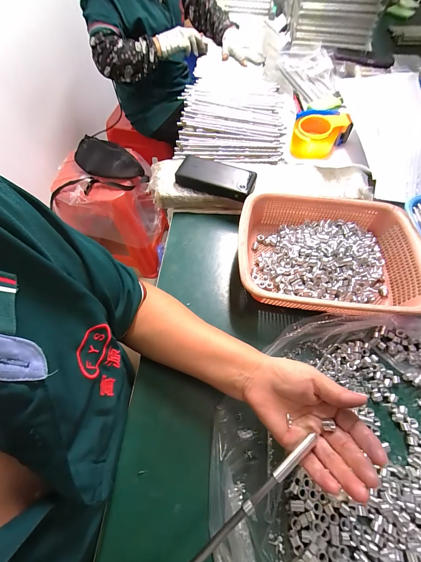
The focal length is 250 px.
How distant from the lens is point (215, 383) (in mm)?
309

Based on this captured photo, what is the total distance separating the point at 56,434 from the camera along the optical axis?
0.159 meters

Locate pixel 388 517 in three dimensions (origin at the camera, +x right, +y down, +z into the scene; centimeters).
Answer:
(20.7, 27.6, 29.0)

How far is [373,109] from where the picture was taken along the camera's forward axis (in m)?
0.619

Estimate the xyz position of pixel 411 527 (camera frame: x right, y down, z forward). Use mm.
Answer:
(232, 284, 287)

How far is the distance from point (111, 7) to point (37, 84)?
467 mm

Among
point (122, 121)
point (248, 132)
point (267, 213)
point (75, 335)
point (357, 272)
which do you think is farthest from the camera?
point (122, 121)

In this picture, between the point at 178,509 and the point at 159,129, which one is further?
the point at 159,129

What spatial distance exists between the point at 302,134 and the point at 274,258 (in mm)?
361

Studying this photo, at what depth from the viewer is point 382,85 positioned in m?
0.620

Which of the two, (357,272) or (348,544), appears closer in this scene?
(348,544)

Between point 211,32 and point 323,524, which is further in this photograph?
point 211,32

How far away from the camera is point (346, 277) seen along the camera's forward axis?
0.416 metres

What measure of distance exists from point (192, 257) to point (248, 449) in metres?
0.312

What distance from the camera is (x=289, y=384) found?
274 millimetres

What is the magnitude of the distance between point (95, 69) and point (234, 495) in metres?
1.110

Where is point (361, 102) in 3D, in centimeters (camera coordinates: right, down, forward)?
(39.1, -46.2, 64.3)

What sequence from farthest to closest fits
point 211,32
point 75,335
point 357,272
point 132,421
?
point 211,32 → point 357,272 → point 132,421 → point 75,335

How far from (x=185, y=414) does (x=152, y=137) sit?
1118 millimetres

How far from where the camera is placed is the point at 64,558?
17.8cm

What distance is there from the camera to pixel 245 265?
0.379m

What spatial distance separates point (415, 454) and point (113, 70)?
1116 millimetres

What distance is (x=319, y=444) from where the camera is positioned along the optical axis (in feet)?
0.868
